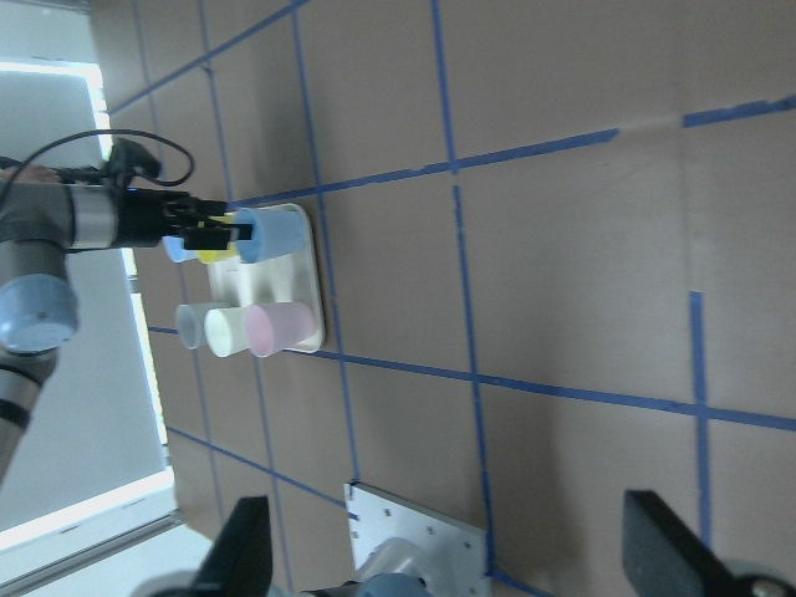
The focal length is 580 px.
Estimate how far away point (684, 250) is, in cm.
47.6
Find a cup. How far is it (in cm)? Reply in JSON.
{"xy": [275, 326], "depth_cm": 79.7}
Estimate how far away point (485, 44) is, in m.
0.57
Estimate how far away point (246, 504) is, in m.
0.14
